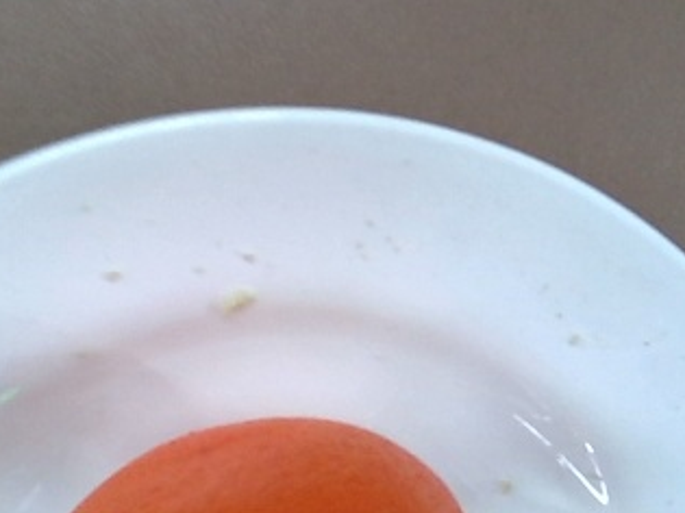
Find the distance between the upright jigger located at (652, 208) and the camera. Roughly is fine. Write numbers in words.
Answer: Not in view
How far into the scene is the plate located at (351, 253), counting from the camera? Roughly is fine. Write numbers in words.
Answer: Fifteen centimetres
